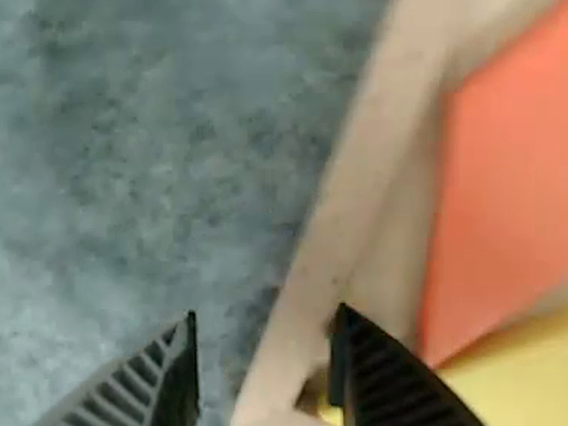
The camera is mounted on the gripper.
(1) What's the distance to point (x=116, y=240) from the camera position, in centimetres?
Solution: 12.6 cm
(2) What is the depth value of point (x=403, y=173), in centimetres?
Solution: 11.8 cm
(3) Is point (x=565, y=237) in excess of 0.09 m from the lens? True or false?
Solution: True
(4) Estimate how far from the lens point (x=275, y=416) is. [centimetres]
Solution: 12.8 cm
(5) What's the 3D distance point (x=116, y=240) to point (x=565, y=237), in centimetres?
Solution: 7.9 cm
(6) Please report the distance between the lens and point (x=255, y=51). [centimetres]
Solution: 11.5 cm
